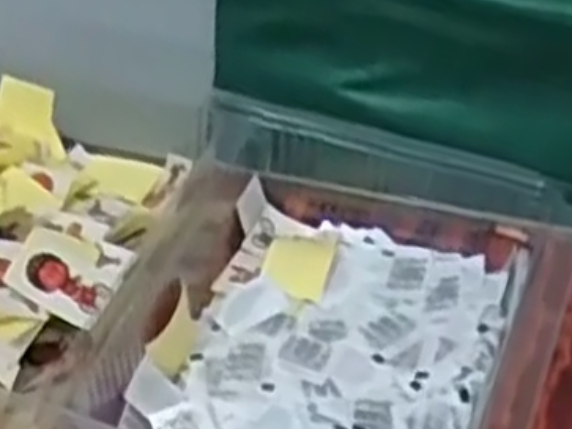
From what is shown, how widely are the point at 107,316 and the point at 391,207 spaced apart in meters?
0.17

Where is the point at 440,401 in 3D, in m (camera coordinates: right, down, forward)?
(0.061, 0.074, 0.458)

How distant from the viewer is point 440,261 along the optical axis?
0.53 metres

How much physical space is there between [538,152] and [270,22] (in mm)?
186

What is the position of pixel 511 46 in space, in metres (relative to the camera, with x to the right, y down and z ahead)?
(0.129, -0.096, 0.684)

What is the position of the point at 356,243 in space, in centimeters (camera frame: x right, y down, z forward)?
(3.3, 1.4, 54.4)

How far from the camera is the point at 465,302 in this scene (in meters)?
0.50

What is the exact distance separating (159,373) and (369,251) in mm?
124

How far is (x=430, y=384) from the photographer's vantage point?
466mm

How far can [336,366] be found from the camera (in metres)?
0.48

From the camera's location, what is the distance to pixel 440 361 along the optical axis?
473 millimetres

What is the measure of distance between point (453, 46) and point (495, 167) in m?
0.20

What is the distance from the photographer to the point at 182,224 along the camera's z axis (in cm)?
52.4

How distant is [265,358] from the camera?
1.584 feet

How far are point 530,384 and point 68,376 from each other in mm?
194

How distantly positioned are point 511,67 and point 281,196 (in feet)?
0.63

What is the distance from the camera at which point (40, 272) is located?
456 mm

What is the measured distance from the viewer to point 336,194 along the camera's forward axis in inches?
22.56
